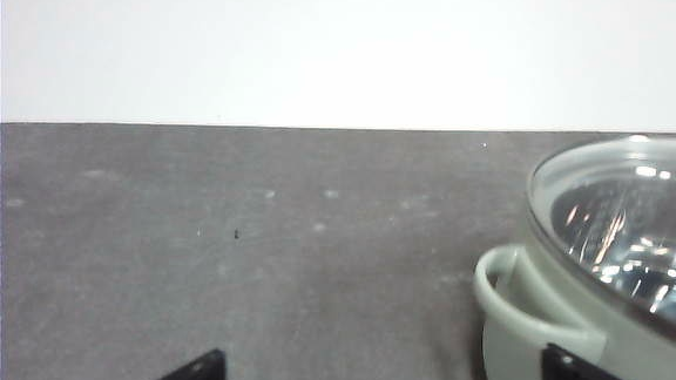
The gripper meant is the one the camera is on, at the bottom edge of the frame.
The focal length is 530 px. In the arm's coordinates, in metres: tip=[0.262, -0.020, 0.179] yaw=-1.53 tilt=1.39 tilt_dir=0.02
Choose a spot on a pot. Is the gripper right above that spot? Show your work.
Pot: at (524, 379)
Spot straight below the gripper: below the picture
Gap right in the picture: about 0.081 m
Gap up in the picture: about 0.106 m
Picture right, in the arm's axes = (cos(yaw), sin(yaw)) = (cos(-1.53), sin(-1.53)) = (0.041, -0.999)
Picture up, in the arm's axes = (-sin(yaw), cos(yaw)) = (0.999, 0.041)
Move = gap right * picture right + gap up * picture up = 0.081 * (0.041, -0.999) + 0.106 * (0.999, 0.041) = (0.109, -0.077) m
Goal = tip + move = (0.262, -0.020) + (0.109, -0.077) = (0.371, -0.097) m
Distance to move = sqrt(0.109^2 + (-0.077)^2) = 0.133 m
Lined up (within 0.02 m)? 0.133 >= 0.02, so no
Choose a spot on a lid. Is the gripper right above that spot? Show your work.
Lid: at (646, 225)
Spot straight below the gripper: below the picture
Gap right in the picture: about 0.190 m
Gap up in the picture: about 0.233 m
Picture right, in the arm's axes = (cos(yaw), sin(yaw)) = (cos(-1.53), sin(-1.53)) = (0.041, -0.999)
Picture up, in the arm's axes = (-sin(yaw), cos(yaw)) = (0.999, 0.041)
Move = gap right * picture right + gap up * picture up = 0.190 * (0.041, -0.999) + 0.233 * (0.999, 0.041) = (0.241, -0.180) m
Goal = tip + move = (0.262, -0.020) + (0.241, -0.180) = (0.503, -0.200) m
Distance to move = sqrt(0.241^2 + (-0.180)^2) = 0.301 m
Lined up (within 0.02 m)? 0.301 >= 0.02, so no
